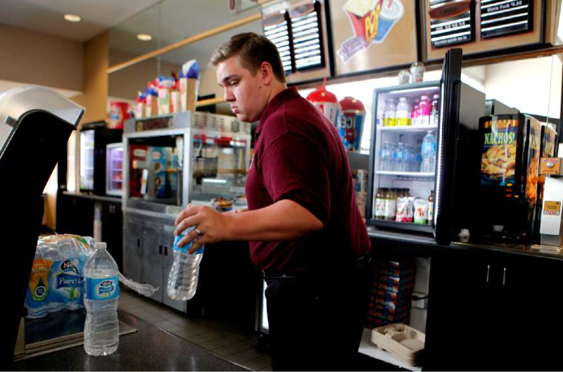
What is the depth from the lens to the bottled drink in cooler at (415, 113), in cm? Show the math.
Edge pixels: (415, 99), (415, 125)
Real size across the line of sight ≈ 19.4 cm
Size in the image = 125 − 99 = 26 px
Focal length ≈ 410 px
Distance from the camera = focal length × real size ÷ size in the image = 410 × 19.4 ÷ 26 = 305.9 cm
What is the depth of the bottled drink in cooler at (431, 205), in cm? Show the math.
Edge pixels: (431, 190), (430, 224)
Real size across the line of sight ≈ 24.6 cm
Size in the image = √((431 − 430)² + (224 − 190)²) = 34 px
Distance from the camera = focal length × real size ÷ size in the image = 410 × 24.6 ÷ 34 = 296.6 cm
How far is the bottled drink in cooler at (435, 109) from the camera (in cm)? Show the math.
Edge pixels: (436, 94), (433, 124)
Real size across the line of sight ≈ 22.4 cm
Size in the image = √((436 − 433)² + (124 − 94)²) = 30 px
Distance from the camera = focal length × real size ÷ size in the image = 410 × 22.4 ÷ 30 = 306.1 cm
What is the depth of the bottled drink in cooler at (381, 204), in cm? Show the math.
Edge pixels: (381, 188), (378, 218)
Real size across the line of sight ≈ 23.2 cm
Size in the image = √((381 − 378)² + (218 − 188)²) = 30 px
Distance from the camera = focal length × real size ÷ size in the image = 410 × 23.2 ÷ 30 = 317.1 cm
